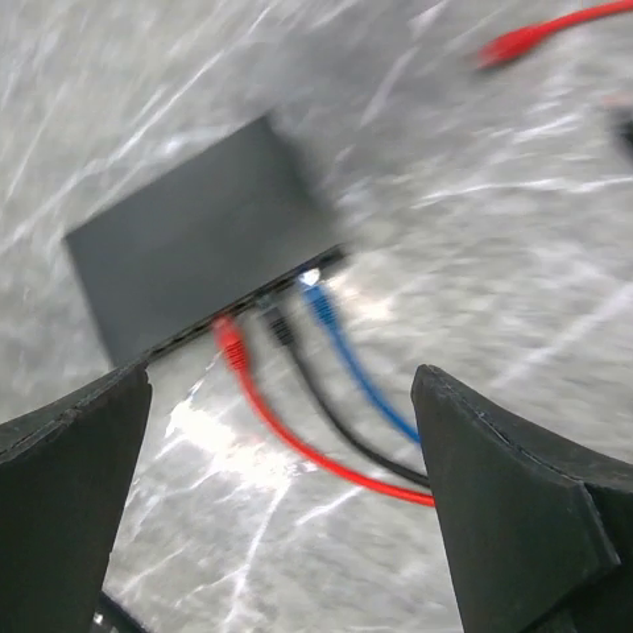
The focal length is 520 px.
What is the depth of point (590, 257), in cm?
28.9
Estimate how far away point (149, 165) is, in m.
0.366
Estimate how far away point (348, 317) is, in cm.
31.4
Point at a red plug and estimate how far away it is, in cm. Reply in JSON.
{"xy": [227, 335], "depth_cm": 31.2}
